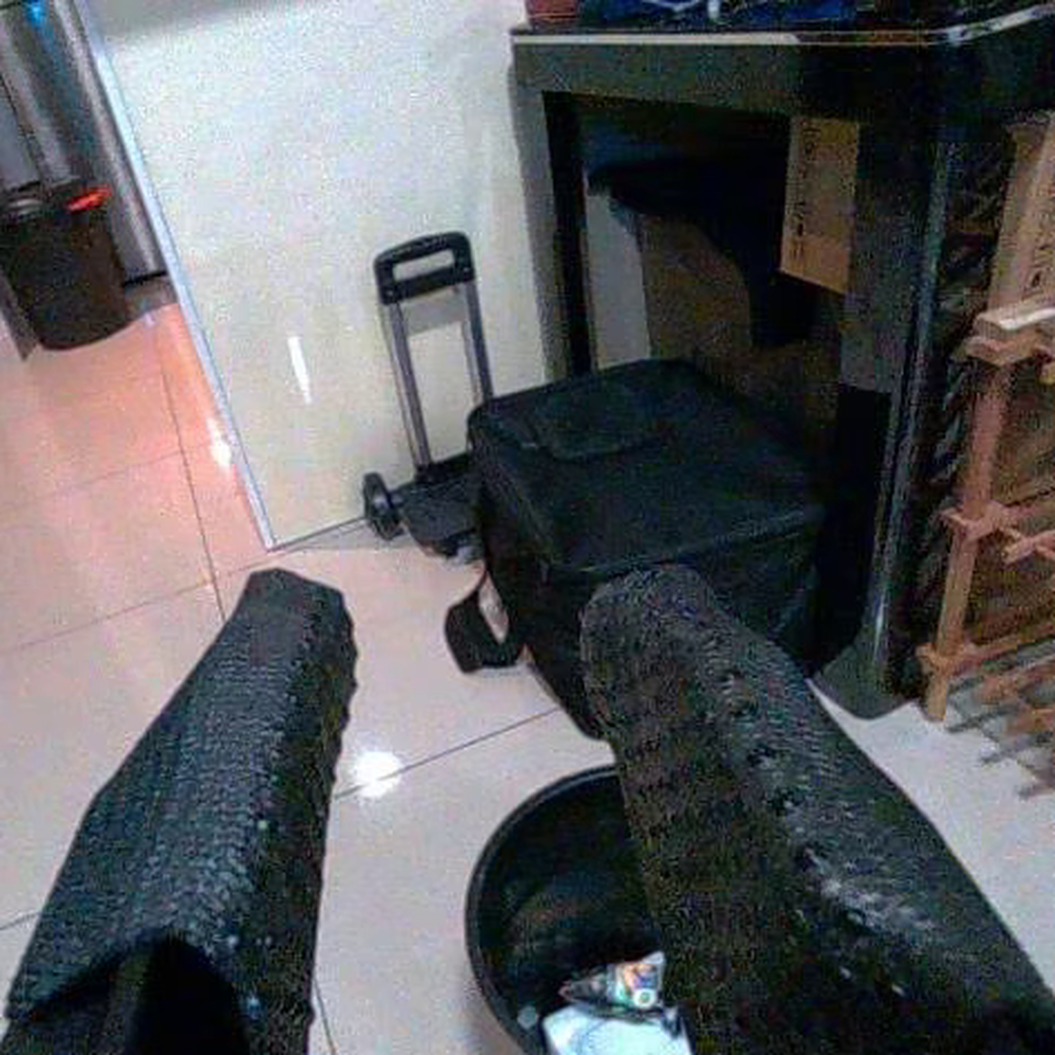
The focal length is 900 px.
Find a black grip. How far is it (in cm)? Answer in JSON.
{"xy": [451, 244], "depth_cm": 127.5}
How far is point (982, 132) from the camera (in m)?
0.67
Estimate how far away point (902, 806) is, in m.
0.06
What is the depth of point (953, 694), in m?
0.96
